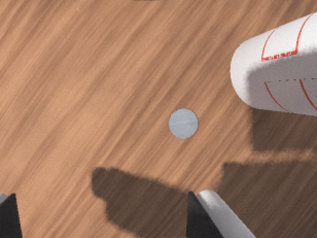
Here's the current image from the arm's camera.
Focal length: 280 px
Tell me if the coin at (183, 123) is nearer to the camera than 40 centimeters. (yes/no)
yes
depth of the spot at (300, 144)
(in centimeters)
20.8 centimeters
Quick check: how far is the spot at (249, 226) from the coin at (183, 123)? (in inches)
4.1 inches
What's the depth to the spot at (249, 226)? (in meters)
0.208 meters
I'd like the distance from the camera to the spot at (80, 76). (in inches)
7.1 inches
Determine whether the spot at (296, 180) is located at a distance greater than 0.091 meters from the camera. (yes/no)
yes
